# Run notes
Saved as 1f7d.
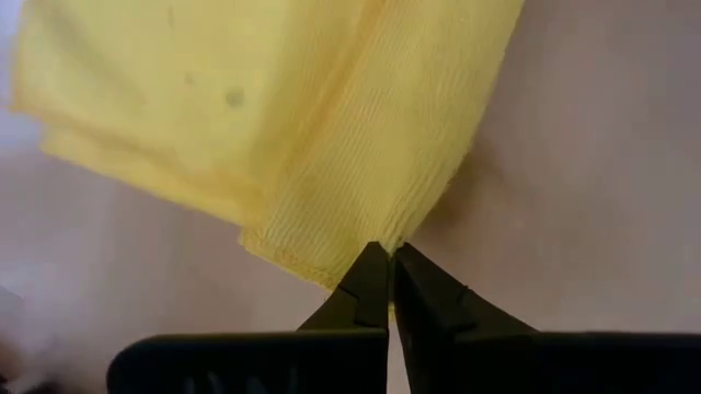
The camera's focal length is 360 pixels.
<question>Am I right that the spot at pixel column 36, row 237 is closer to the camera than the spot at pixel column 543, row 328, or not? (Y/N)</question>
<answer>N</answer>
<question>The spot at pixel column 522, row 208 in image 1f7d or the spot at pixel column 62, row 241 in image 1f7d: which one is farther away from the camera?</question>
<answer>The spot at pixel column 62, row 241 in image 1f7d</answer>
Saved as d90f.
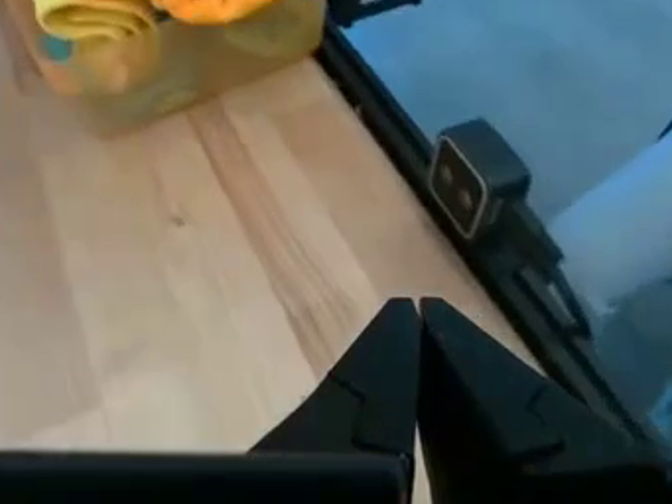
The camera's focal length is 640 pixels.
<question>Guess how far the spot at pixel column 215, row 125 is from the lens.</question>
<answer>Approx. 406 mm</answer>
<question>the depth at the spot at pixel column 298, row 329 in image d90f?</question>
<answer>Approx. 320 mm</answer>
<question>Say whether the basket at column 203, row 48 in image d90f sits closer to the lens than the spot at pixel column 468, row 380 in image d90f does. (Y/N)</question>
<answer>N</answer>
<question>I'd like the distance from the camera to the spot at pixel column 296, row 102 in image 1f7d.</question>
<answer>Approx. 140 mm</answer>
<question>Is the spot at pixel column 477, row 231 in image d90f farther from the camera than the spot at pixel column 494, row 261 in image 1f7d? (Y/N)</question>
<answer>Y</answer>
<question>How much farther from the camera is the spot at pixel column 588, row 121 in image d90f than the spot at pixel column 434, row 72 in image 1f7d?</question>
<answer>1194 mm</answer>
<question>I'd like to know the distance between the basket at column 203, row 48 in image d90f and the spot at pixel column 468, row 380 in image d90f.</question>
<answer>Approx. 354 mm</answer>
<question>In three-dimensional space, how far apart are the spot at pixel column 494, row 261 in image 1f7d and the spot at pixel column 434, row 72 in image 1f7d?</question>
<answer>Approx. 72 mm</answer>
